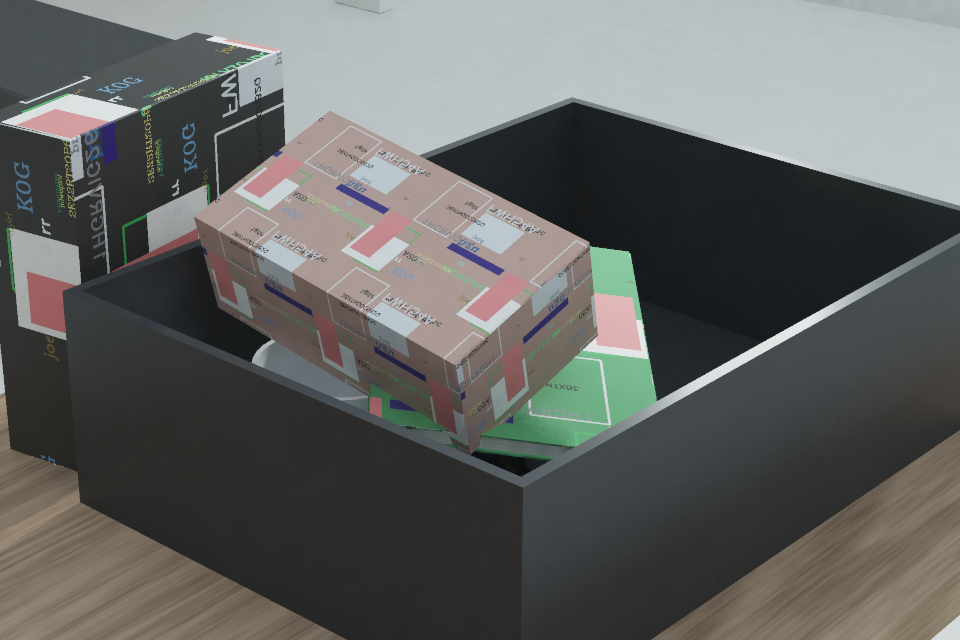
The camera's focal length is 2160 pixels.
the box at x=400, y=276 width across:
0.114m.
the box at x=400, y=276 depth (from camera):
1.013m.
real length of the box at x=400, y=276:
0.187m.
